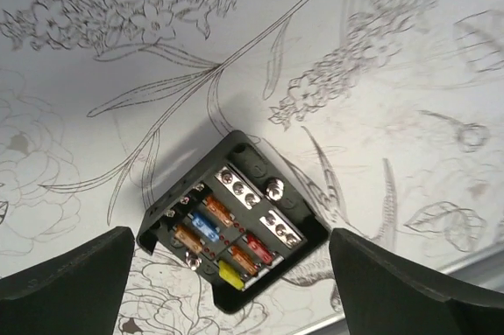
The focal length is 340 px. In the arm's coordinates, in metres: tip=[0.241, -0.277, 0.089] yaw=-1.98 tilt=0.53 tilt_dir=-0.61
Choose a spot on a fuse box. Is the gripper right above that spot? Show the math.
Fuse box: pixel (231, 219)
Where the gripper would land: (212, 193)
Offset right in the image ~ 0.010 m
Offset up in the image ~ -0.016 m
Image right, in the arm's axes = (cos(yaw), sin(yaw)) = (cos(-1.98), sin(-1.98)) = (-0.398, -0.917)
Image up, in the arm's axes = (-sin(yaw), cos(yaw)) = (0.917, -0.398)
Move = offset right * image right + offset up * image up = 0.010 * (-0.398, -0.917) + (-0.016) * (0.917, -0.398) = (-0.019, -0.003) m
Goal = tip + move = (0.241, -0.277) + (-0.019, -0.003) = (0.222, -0.280) m
Distance to move = sqrt((-0.019)**2 + (-0.003)**2) = 0.019 m
Lined up (within 0.02 m)? 0.019 < 0.02, so yes
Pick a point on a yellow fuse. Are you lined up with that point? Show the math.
Yellow fuse: pixel (228, 274)
Where the gripper would land: (212, 193)
Offset right in the image ~ 0.007 m
Offset up in the image ~ -0.051 m
Image right, in the arm's axes = (cos(yaw), sin(yaw)) = (cos(-1.98), sin(-1.98)) = (-0.398, -0.917)
Image up, in the arm's axes = (-sin(yaw), cos(yaw)) = (0.917, -0.398)
Move = offset right * image right + offset up * image up = 0.007 * (-0.398, -0.917) + (-0.051) * (0.917, -0.398) = (-0.050, 0.014) m
Goal = tip + move = (0.241, -0.277) + (-0.050, 0.014) = (0.191, -0.263) m
Distance to move = sqrt((-0.050)**2 + 0.014**2) = 0.052 m
Lined up (within 0.02 m)? 0.052 >= 0.02, so no
